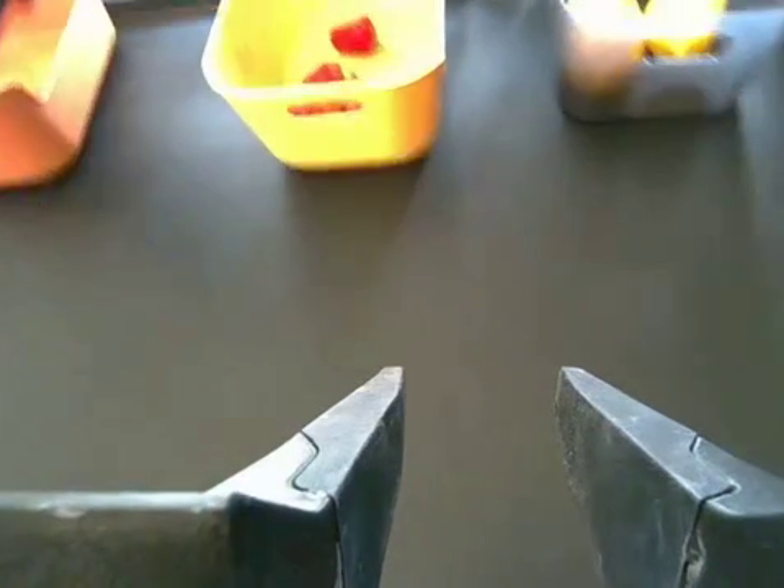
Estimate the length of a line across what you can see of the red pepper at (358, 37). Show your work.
Actual span ≈ 3.4 cm
Opposite edges: (335, 47), (376, 31)
Span in pixels = √((376 - 335)² + (47 - 31)²) = 44 px
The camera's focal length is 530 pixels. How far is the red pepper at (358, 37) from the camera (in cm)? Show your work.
Distance = focal length · actual span / span in pixels = 530 · 3.4 / 44 = 41.0 cm
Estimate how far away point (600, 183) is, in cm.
33.8
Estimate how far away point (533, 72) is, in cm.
39.0
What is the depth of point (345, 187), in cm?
35.9
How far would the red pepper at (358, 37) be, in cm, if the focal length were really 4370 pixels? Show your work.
Distance = focal length · actual span / span in pixels = 4370 · 3.4 / 44 = 337.7 cm
